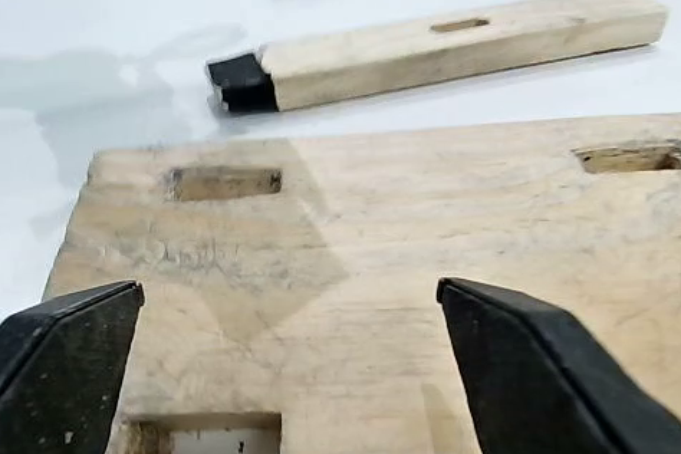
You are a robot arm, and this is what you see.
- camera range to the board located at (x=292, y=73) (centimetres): 20.6
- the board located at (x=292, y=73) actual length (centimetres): 23.1
